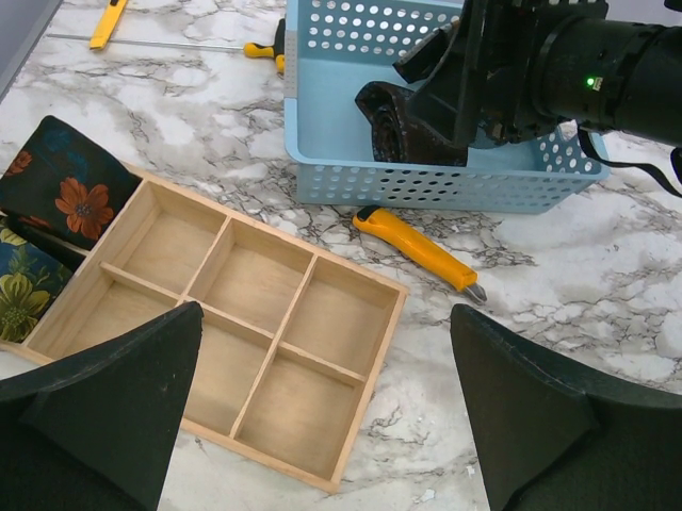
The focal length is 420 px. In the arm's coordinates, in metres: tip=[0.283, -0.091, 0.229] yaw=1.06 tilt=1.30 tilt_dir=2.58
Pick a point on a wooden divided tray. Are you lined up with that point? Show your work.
Wooden divided tray: pixel (299, 319)
Going straight down, the gripper lands at: (292, 389)
Gap right in the picture: about 0.003 m
Gap up in the picture: about 0.058 m
Picture right, in the arm's axes = (cos(yaw), sin(yaw)) = (cos(1.06), sin(1.06)) = (0.489, 0.872)
Picture up, in the arm's axes = (-sin(yaw), cos(yaw)) = (-0.872, 0.489)
Move = gap right * picture right + gap up * picture up = 0.003 * (0.489, 0.872) + 0.058 * (-0.872, 0.489) = (-0.049, 0.031) m
Goal = tip + move = (0.283, -0.091) + (-0.049, 0.031) = (0.234, -0.060) m
Length of the move = sqrt((-0.049)^2 + 0.031^2) = 0.058 m
Lined up (within 0.02 m)? 0.058 >= 0.02, so no
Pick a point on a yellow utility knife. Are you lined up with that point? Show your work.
Yellow utility knife: pixel (375, 220)
Going straight down, the gripper lands at: (292, 389)
Gap right in the picture: about 0.068 m
Gap up in the picture: about 0.149 m
Picture right, in the arm's axes = (cos(yaw), sin(yaw)) = (cos(1.06), sin(1.06)) = (0.489, 0.872)
Picture up, in the arm's axes = (-sin(yaw), cos(yaw)) = (-0.872, 0.489)
Move = gap right * picture right + gap up * picture up = 0.068 * (0.489, 0.872) + 0.149 * (-0.872, 0.489) = (-0.097, 0.132) m
Goal = tip + move = (0.283, -0.091) + (-0.097, 0.132) = (0.186, 0.041) m
Length of the move = sqrt((-0.097)^2 + 0.132^2) = 0.164 m
Lined up (within 0.02 m)? 0.164 >= 0.02, so no
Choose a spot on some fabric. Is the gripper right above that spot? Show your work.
Fabric: pixel (62, 185)
Going straight down, the gripper lands at: (292, 389)
Gap right in the picture: about -0.170 m
Gap up in the picture: about 0.120 m
Picture right, in the arm's axes = (cos(yaw), sin(yaw)) = (cos(1.06), sin(1.06)) = (0.489, 0.872)
Picture up, in the arm's axes = (-sin(yaw), cos(yaw)) = (-0.872, 0.489)
Move = gap right * picture right + gap up * picture up = -0.170 * (0.489, 0.872) + 0.120 * (-0.872, 0.489) = (-0.188, -0.090) m
Goal = tip + move = (0.283, -0.091) + (-0.188, -0.090) = (0.095, -0.181) m
Length of the move = sqrt((-0.188)^2 + (-0.090)^2) = 0.208 m
Lined up (within 0.02 m)? 0.208 >= 0.02, so no
